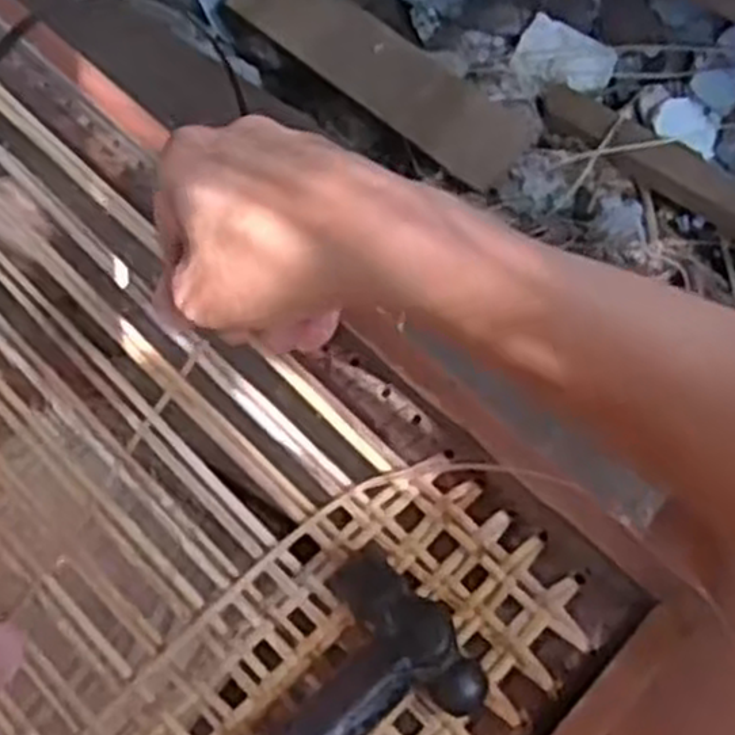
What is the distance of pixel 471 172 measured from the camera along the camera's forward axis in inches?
45.08

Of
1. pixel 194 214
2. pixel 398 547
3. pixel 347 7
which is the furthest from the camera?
pixel 347 7

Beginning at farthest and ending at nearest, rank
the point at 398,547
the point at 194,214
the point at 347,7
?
1. the point at 347,7
2. the point at 398,547
3. the point at 194,214

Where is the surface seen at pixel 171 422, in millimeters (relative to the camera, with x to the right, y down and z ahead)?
(-73, 20, 394)

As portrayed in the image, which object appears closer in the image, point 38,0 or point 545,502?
point 545,502

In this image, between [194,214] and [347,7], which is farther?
[347,7]

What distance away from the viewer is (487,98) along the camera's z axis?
119.7cm

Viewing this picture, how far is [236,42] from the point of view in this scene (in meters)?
1.26

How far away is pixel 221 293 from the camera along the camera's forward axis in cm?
33.4

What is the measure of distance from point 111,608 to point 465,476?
130 millimetres

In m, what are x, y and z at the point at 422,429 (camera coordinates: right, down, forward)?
(0.020, 0.022, 0.391)

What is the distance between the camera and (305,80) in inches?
47.96

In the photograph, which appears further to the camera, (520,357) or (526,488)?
(526,488)

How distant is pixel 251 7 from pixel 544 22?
1.190ft

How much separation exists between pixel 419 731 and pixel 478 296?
0.15m

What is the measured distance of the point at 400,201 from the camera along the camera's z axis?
1.022 ft

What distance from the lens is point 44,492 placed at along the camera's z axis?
15.14 inches

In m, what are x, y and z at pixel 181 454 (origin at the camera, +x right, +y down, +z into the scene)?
(-0.068, 0.032, 0.389)

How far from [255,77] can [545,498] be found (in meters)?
0.98

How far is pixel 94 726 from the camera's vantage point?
349 mm

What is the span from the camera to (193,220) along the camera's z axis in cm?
33.8

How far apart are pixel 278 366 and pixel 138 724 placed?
0.13m

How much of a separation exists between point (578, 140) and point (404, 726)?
0.94 meters
